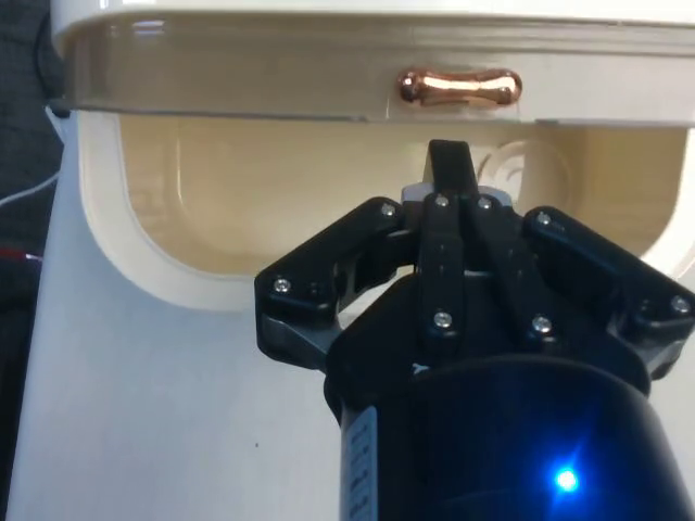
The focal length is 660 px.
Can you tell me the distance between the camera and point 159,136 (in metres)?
0.44

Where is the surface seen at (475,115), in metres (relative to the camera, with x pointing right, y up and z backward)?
(0.046, 0.058, -0.245)

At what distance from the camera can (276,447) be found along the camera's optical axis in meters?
0.51

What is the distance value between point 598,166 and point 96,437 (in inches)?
16.66

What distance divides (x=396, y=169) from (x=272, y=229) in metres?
0.10

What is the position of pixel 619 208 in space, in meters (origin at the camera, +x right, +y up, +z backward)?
(0.175, 0.041, -0.432)

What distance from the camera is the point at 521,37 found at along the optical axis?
231 millimetres

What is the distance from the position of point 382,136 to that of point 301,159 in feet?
0.21

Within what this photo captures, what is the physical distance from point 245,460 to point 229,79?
0.35 metres

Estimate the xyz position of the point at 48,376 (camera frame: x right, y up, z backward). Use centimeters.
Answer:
(-22.8, -7.9, -50.3)

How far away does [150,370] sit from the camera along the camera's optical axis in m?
0.51

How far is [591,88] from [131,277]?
0.24 meters

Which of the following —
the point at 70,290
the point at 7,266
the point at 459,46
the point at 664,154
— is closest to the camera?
the point at 459,46

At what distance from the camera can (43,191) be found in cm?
125.3

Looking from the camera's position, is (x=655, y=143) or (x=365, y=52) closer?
(x=365, y=52)

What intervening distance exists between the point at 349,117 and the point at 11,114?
1.20m

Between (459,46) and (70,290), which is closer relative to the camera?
(459,46)

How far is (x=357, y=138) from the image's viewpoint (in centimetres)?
49.3

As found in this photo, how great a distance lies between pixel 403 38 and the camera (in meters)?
0.23

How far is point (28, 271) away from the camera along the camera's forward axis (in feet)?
4.16

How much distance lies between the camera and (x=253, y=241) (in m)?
0.49

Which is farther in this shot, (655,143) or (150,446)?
(150,446)

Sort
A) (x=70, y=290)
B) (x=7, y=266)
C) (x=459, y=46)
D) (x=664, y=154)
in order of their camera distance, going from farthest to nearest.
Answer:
(x=7, y=266), (x=70, y=290), (x=664, y=154), (x=459, y=46)
